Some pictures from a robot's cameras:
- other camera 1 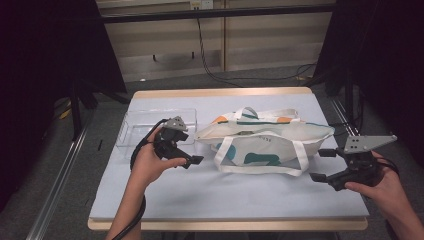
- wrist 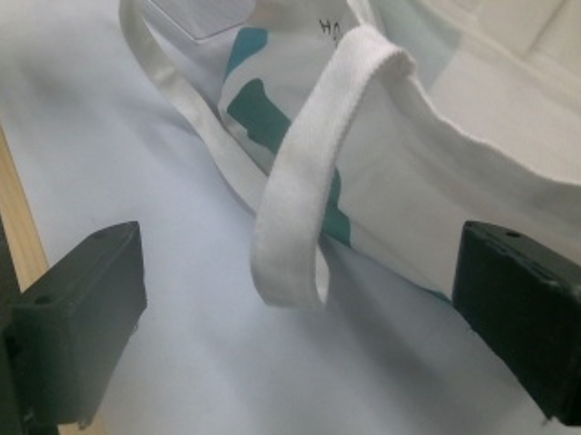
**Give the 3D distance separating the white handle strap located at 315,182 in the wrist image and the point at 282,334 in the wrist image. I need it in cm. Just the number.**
12.8

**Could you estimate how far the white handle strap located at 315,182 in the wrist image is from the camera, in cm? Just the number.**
11.4

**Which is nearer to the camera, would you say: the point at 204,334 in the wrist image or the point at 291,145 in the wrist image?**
point at 291,145 in the wrist image

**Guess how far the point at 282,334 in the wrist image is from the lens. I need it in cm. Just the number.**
21.7

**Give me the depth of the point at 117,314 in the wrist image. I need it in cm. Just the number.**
8.1

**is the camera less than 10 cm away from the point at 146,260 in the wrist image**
no

